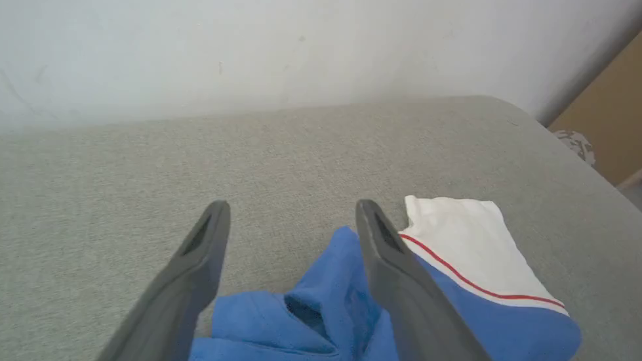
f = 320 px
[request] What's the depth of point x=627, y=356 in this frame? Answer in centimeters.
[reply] It's roughly 31.7 centimeters from the lens.
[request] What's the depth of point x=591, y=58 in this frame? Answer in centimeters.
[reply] It's roughly 90.0 centimeters from the lens.
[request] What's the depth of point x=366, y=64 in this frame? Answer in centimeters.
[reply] It's roughly 58.3 centimeters from the lens.
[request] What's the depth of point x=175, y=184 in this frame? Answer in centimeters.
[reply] It's roughly 29.8 centimeters from the lens.
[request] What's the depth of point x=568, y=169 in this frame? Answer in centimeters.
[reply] It's roughly 51.3 centimeters from the lens.
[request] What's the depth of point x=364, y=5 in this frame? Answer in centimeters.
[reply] It's roughly 48.6 centimeters from the lens.
